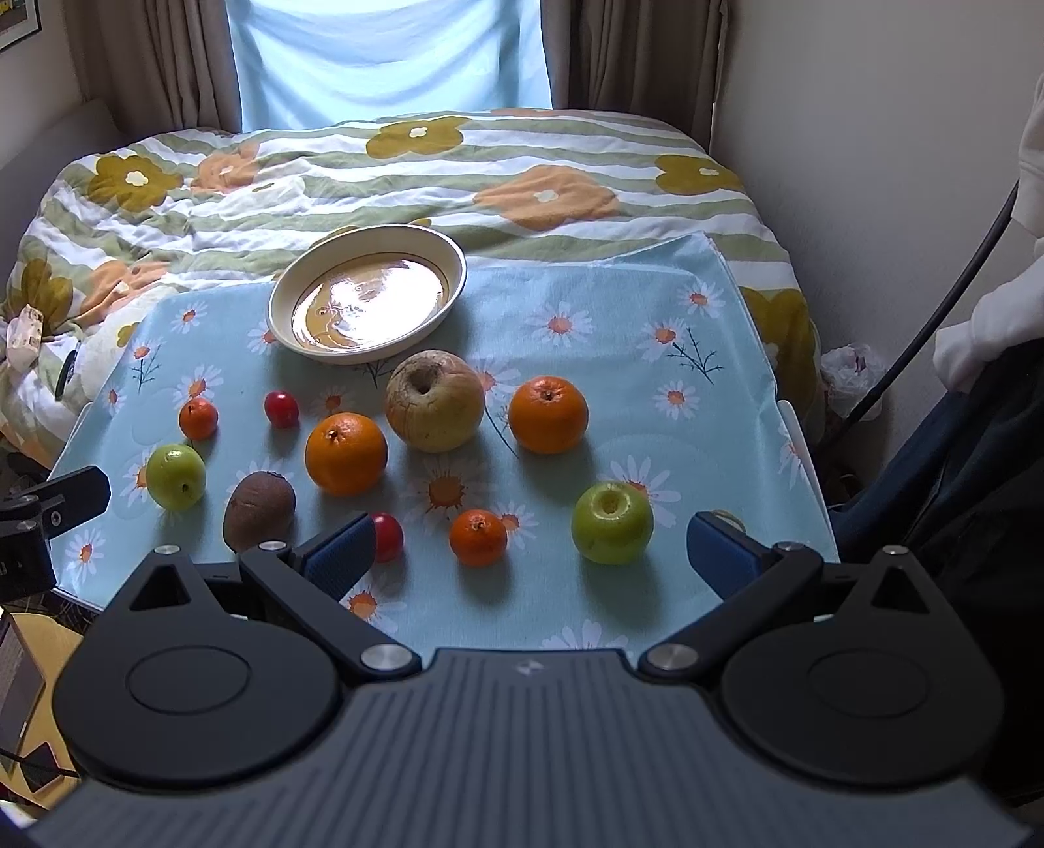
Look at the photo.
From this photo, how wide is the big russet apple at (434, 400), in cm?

7.0

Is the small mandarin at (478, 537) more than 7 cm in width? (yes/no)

No.

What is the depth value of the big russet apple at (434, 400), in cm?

32.0

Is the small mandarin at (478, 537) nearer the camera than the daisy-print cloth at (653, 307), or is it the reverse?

small mandarin

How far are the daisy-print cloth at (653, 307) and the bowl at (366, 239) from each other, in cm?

31.5

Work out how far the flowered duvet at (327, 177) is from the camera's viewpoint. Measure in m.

1.006

